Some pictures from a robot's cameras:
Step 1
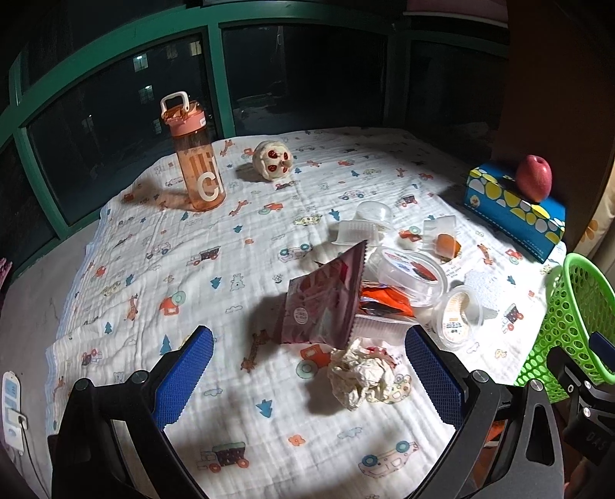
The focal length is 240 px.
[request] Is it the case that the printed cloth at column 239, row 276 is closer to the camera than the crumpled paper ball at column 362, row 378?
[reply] nope
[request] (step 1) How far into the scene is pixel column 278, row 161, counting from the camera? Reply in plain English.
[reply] Close to 449 mm.
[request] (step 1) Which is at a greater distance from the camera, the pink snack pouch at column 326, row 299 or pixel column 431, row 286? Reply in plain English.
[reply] Pixel column 431, row 286 is the farther one.
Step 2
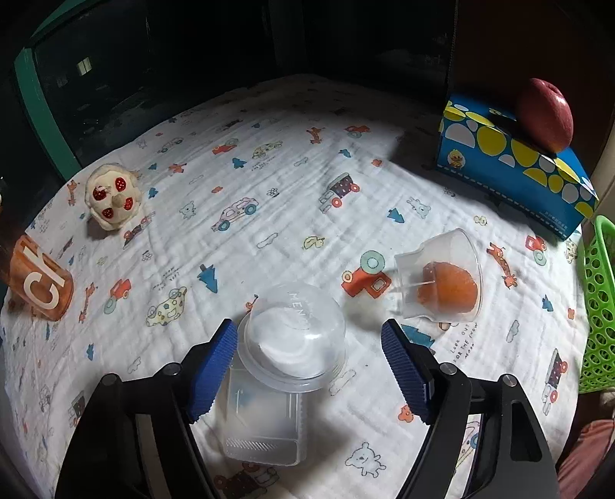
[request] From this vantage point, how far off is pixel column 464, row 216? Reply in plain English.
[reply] It's roughly 201 mm from the lens.
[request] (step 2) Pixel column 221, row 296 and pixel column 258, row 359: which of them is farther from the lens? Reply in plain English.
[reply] It's pixel column 221, row 296.
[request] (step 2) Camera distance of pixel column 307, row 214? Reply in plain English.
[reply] About 219 mm from the camera.
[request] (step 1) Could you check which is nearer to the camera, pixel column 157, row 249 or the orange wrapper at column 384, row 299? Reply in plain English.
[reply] The orange wrapper at column 384, row 299, I think.
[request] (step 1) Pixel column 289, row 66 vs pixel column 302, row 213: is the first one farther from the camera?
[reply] yep
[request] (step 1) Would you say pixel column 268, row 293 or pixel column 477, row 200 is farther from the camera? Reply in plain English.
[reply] Pixel column 477, row 200, it's more distant.
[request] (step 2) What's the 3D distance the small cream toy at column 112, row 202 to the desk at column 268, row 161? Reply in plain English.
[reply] Around 204 mm.
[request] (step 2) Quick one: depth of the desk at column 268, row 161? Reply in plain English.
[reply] I'd estimate 275 mm.
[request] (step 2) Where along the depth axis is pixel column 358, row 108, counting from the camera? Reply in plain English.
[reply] 357 mm.
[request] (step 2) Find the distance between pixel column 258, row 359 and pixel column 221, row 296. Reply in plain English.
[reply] Somewhere around 79 mm.
